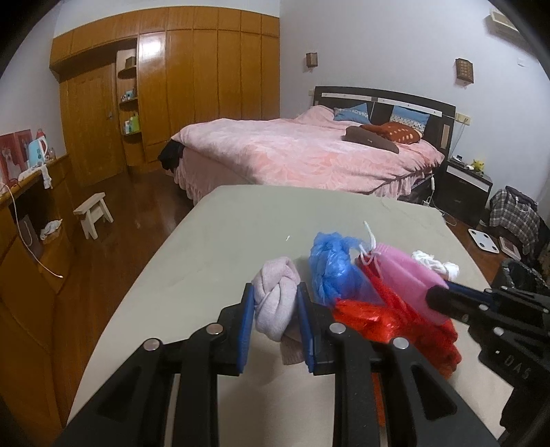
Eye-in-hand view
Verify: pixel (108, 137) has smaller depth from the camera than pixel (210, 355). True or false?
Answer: false
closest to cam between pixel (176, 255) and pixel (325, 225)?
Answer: pixel (176, 255)
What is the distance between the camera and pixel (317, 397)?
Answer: 0.137 m
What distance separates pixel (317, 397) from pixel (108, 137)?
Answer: 3.509 m
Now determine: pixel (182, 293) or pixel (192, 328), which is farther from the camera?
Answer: pixel (182, 293)
